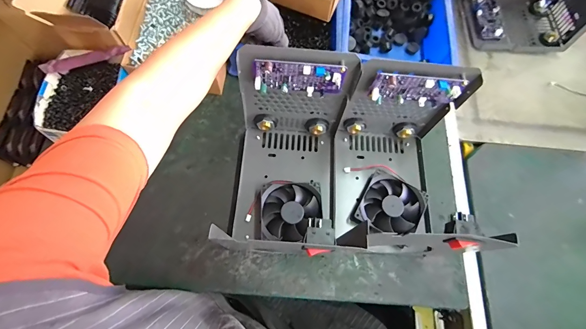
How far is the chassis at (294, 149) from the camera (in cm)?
41.1
